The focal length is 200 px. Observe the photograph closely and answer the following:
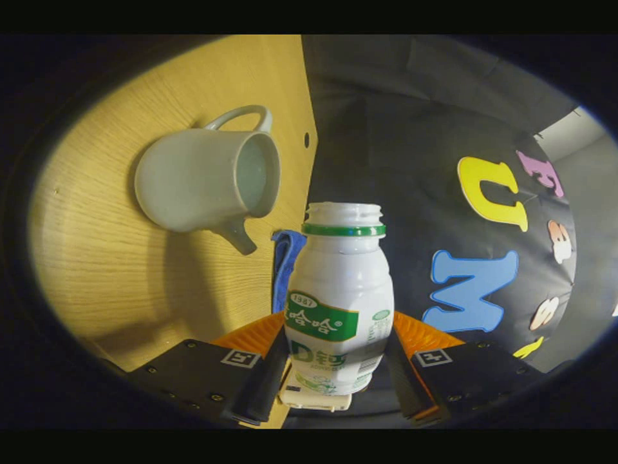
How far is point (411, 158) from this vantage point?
53.2 centimetres

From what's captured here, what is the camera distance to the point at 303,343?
9.1 cm

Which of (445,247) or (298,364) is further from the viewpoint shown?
(445,247)

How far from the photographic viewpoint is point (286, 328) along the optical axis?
10.1 centimetres

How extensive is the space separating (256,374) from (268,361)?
0.018 metres

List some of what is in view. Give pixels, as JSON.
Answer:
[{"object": "pale teapot", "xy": [201, 183]}, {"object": "water bottle", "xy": [341, 296]}, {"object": "blue coaster", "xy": [282, 264]}]

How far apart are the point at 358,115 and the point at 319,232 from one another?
2.026 ft

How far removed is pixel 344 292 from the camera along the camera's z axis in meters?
0.082

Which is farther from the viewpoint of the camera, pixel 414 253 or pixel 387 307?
pixel 414 253

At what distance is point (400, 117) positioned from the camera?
472 millimetres

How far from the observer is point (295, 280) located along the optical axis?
0.094 meters

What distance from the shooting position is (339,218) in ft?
0.291

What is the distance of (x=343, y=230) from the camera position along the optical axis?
86 mm

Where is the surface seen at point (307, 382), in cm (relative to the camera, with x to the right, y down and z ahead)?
(-0.4, 11.9, 9.5)

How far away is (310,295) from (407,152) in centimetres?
64.4

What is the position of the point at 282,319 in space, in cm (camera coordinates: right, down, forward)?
(-2.0, 7.0, 12.4)

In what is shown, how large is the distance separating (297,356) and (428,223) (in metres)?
0.556

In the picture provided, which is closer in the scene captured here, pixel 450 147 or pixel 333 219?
pixel 333 219
